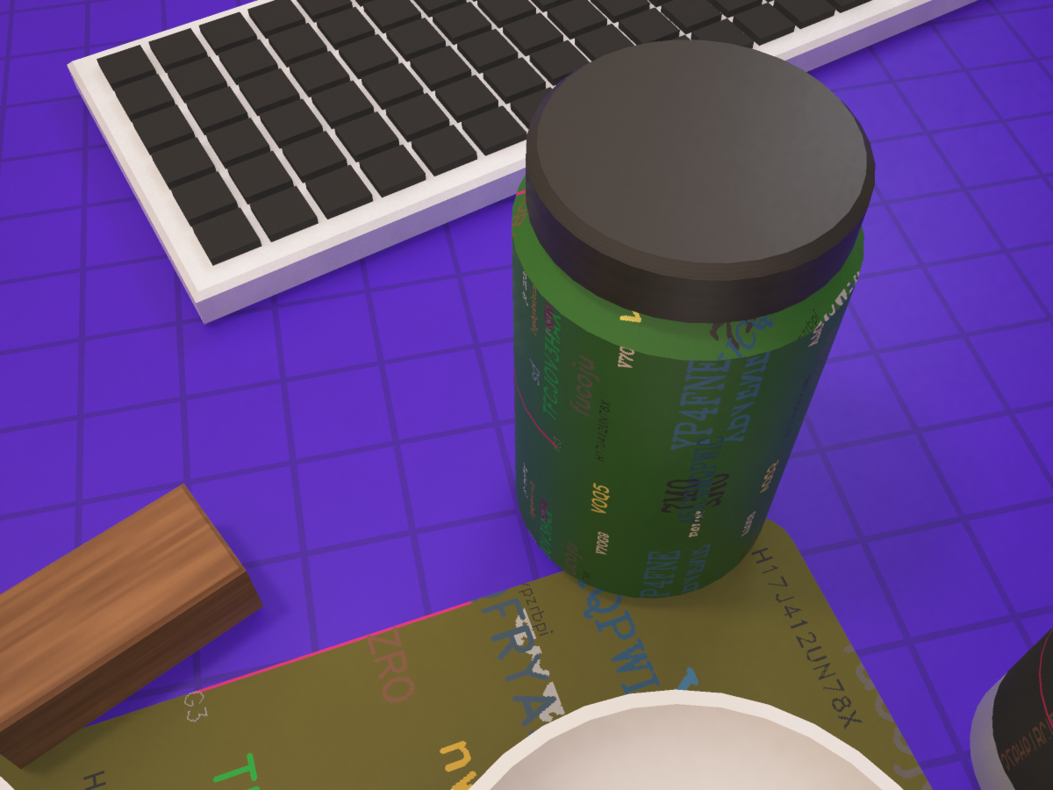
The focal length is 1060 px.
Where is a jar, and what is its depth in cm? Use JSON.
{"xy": [676, 303], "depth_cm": 17.7}
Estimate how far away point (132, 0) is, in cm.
42.2
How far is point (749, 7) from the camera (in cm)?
39.4
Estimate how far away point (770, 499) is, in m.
0.253
